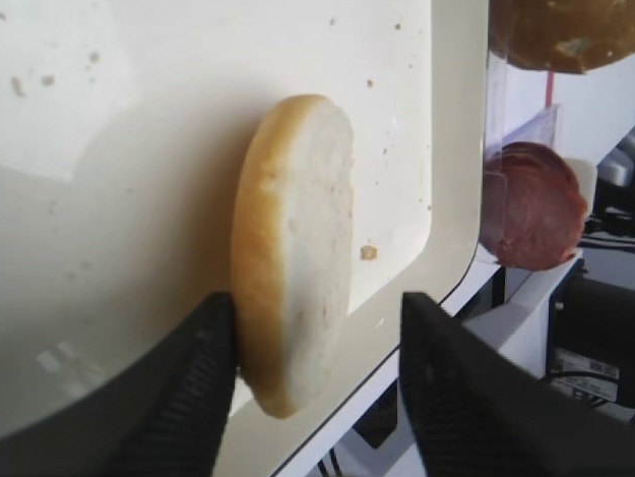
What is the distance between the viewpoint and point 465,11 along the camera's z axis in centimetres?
22.2

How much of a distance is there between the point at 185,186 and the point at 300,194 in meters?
0.043

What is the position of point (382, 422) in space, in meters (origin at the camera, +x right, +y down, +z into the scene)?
(0.062, 0.174, 0.485)

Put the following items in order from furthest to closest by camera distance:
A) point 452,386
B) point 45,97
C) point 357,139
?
point 357,139 → point 45,97 → point 452,386

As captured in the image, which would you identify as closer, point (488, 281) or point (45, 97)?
point (45, 97)

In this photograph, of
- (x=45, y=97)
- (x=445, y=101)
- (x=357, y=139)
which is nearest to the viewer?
(x=45, y=97)

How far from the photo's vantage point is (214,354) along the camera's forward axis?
0.099 metres

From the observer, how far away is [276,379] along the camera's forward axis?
0.121 metres

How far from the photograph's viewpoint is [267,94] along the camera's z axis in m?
0.161

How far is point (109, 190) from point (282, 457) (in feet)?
0.359

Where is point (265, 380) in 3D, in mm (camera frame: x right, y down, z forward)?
(-12, 34, 121)

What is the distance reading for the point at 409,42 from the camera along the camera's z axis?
0.217 metres

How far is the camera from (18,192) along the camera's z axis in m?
0.113

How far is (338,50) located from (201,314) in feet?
0.395

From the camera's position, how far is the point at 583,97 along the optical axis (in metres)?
0.453

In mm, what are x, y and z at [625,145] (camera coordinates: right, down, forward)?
(583, -176, 945)

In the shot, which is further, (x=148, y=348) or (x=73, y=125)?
(x=148, y=348)

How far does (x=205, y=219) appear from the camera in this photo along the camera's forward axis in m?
0.154

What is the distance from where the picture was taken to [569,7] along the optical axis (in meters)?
0.215

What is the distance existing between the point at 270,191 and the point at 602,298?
1.324ft

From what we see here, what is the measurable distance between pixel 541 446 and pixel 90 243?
11.1 cm

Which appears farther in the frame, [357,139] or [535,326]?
[535,326]
